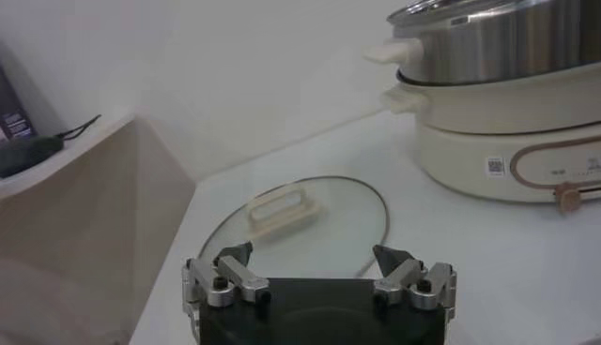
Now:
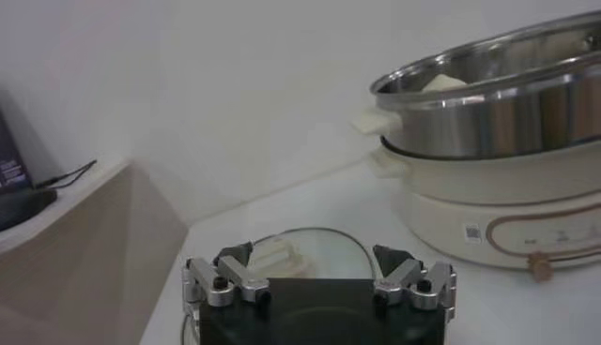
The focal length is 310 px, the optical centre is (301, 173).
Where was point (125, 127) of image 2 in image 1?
[128, 79]
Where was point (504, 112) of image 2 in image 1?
[538, 21]
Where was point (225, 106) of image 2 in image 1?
[230, 56]
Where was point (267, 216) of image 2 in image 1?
[276, 169]
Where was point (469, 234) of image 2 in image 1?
[491, 169]
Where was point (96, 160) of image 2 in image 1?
[100, 114]
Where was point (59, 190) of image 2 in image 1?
[65, 141]
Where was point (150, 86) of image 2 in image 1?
[151, 35]
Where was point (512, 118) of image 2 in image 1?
[549, 27]
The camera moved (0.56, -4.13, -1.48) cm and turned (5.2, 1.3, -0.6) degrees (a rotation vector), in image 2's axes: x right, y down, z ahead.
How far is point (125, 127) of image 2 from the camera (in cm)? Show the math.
In image 1: (128, 79)
Lens distortion: small
Without the rotation = (128, 79) rotated by (-5.2, -1.3, 0.6) degrees = (124, 106)
Parallax in y = 106 − 127 = -21 px
Pixels from centre = 106 − 173 = -67 px
Depth = (focal length × move down − pixels from centre × move ahead) / parallax = (310 × (-4.13) − (-67) × (-1.48)) / (-21) = (-1280.3 − 99.16) / (-21) = -1379.46 / (-21) = 65.7 cm
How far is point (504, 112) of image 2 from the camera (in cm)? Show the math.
In image 1: (538, 21)
Lens distortion: small
Without the rotation = (538, 21) rotated by (-5.2, -1.3, 0.6) degrees = (520, 59)
Parallax in y = 59 − 112 = -53 px
Pixels from centre = 59 − 173 = -114 px
Depth = (focal length × move down − pixels from centre × move ahead) / parallax = (310 × (-4.13) − (-114) × (-1.48)) / (-53) = (-1280.3 − 168.72) / (-53) = -1449.02 / (-53) = 27.3 cm
